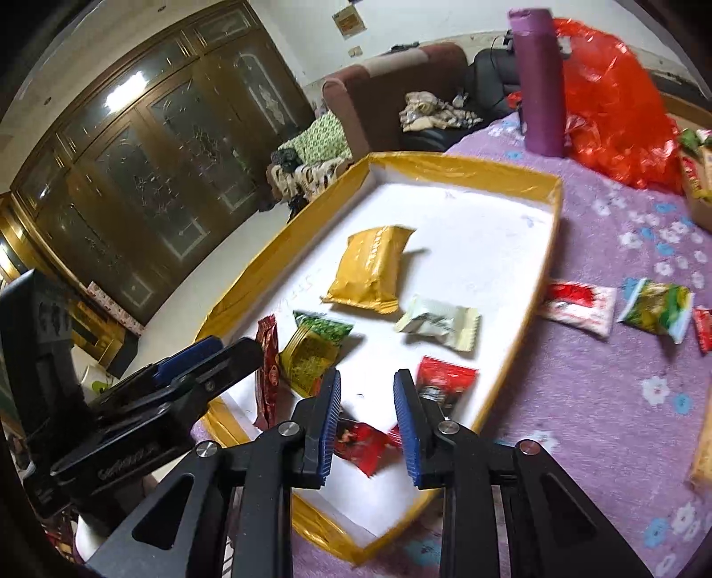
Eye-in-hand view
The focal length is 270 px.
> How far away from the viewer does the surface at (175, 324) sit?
2030 mm.
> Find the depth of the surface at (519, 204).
225 mm.
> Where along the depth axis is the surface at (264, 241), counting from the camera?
2211 mm.
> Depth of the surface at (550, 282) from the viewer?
167 mm.
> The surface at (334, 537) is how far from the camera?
100 mm.
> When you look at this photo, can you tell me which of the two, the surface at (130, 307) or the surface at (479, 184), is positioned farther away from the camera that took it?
The surface at (130, 307).
